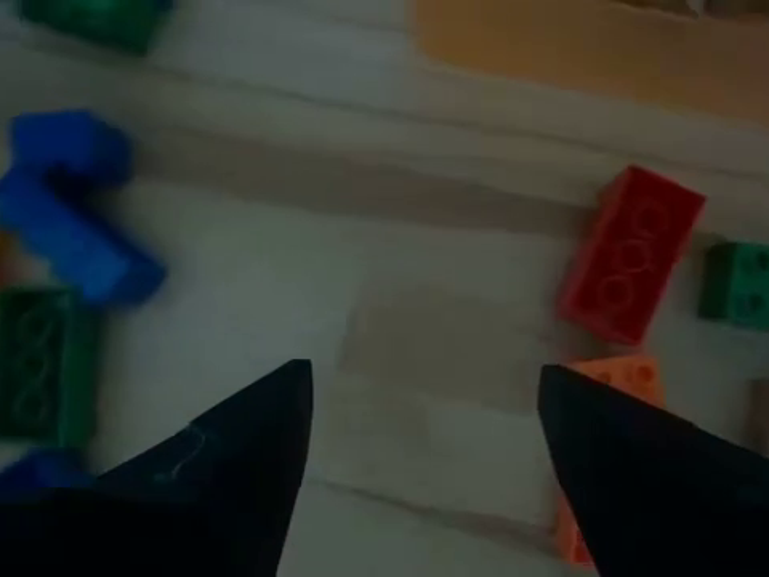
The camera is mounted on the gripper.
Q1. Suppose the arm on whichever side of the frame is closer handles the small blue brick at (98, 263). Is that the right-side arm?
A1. no

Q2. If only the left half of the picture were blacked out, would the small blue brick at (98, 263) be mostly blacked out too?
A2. yes

